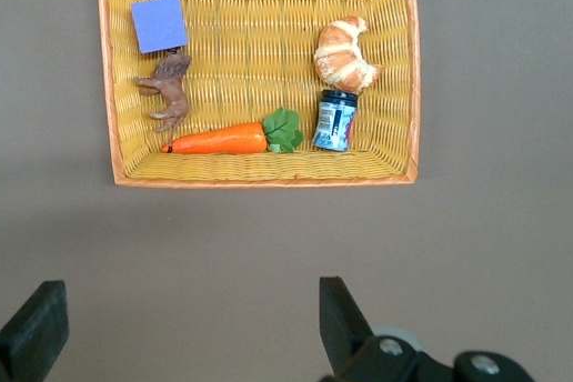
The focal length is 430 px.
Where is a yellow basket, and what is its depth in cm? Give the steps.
Position in the image: (257, 12)
Edges: (104, 74), (419, 69)
Size in the image = √((419 − 104)² + (74 − 69)²) = 315 px
Actual size ≈ 39.4 cm
Distance = focal length × actual size ÷ size in the image = 430 × 39.4 ÷ 315 = 53.8 cm
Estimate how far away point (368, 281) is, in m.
0.617
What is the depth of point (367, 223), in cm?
61.1
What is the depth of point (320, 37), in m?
0.570
